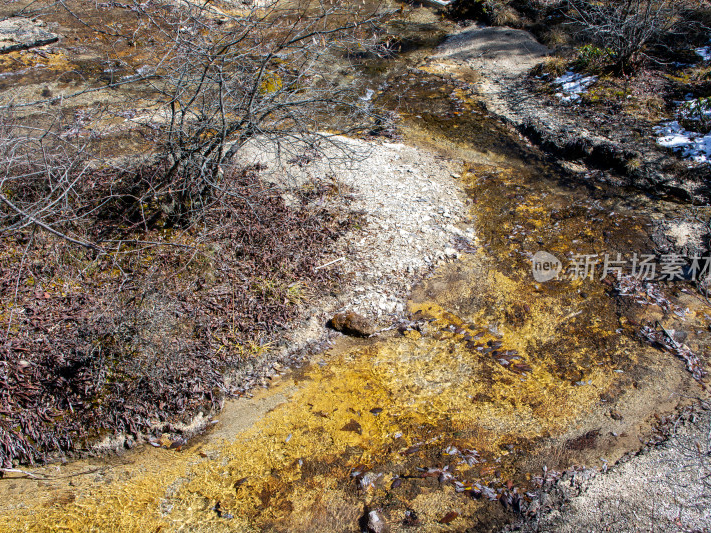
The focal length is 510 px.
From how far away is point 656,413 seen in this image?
13.9 ft

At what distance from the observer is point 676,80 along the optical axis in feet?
28.2

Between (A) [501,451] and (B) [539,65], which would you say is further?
(B) [539,65]

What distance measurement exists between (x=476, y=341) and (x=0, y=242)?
5201 mm

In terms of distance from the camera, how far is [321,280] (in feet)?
18.0

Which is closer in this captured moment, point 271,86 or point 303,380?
point 303,380

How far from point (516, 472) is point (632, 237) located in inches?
148

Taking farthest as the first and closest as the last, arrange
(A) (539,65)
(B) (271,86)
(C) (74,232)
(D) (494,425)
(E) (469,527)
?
(A) (539,65) → (B) (271,86) → (C) (74,232) → (D) (494,425) → (E) (469,527)

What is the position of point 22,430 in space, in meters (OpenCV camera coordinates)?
(-2.63, 1.30, 3.99)

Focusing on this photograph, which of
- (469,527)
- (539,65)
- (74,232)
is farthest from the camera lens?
(539,65)

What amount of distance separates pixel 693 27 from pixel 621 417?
8.85 meters

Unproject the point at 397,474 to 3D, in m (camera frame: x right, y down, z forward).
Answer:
(0.32, 1.58, 3.85)

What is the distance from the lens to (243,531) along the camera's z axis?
11.5ft

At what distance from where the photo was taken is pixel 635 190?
6.95 m

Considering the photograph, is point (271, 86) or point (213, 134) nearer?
point (213, 134)

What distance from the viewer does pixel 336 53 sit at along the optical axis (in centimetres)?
1112

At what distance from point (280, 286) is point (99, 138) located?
4215 mm

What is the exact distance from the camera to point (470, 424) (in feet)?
13.9

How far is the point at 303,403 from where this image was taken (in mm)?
4424

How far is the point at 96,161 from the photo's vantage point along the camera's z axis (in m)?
6.70

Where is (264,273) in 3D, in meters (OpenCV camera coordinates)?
(-0.97, 0.07, 5.39)

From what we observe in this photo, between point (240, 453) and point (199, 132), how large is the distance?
134 inches

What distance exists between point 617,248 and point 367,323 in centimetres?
329
